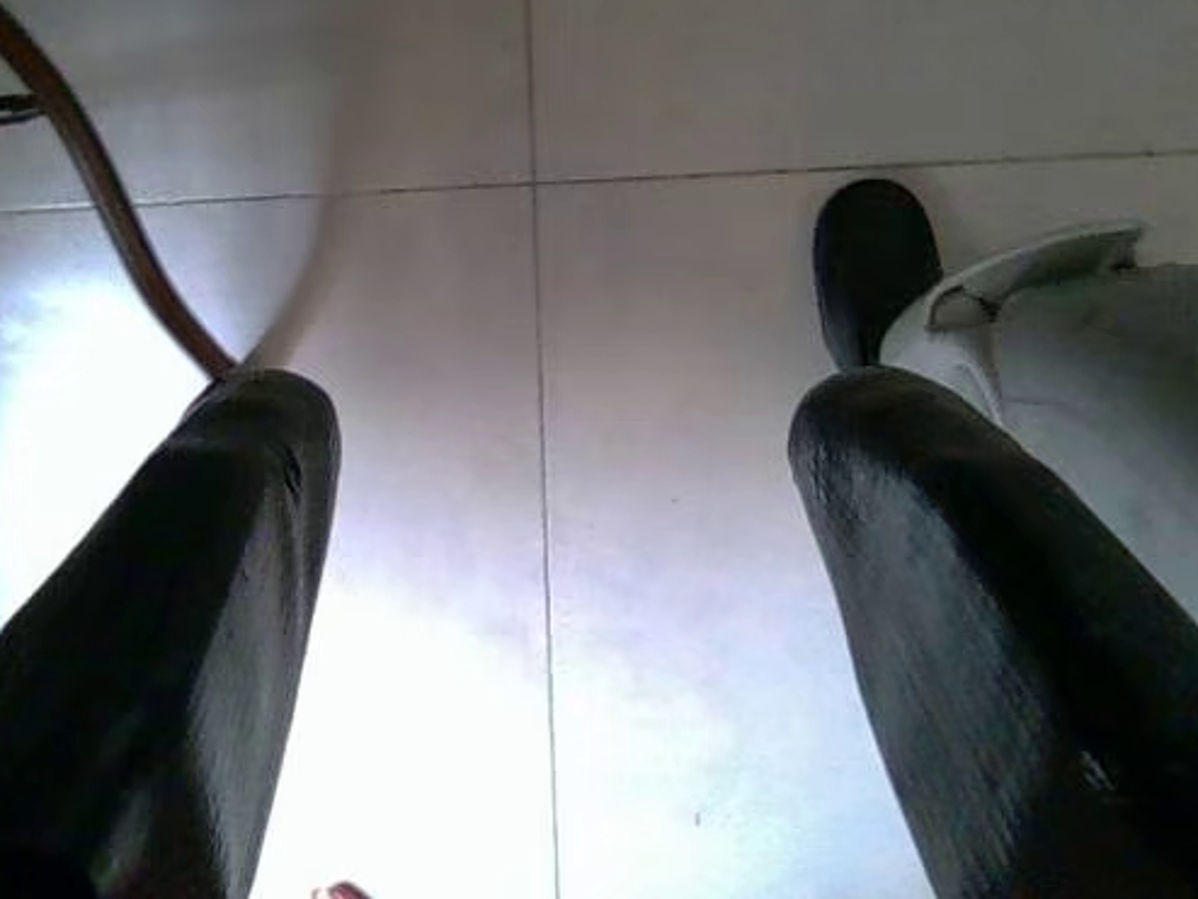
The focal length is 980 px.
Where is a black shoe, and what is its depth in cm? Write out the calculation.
Location: (876, 253)
Edges: (817, 280), (939, 261)
Size in the image = √((939 - 817)² + (280 - 261)²) = 123 px
Physical size ≈ 7.0 cm
Depth = focal length · physical size / size in the image = 980 · 7.0 / 123 = 55.8 cm
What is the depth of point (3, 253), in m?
0.763
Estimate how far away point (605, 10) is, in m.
0.640
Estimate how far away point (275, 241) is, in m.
0.712
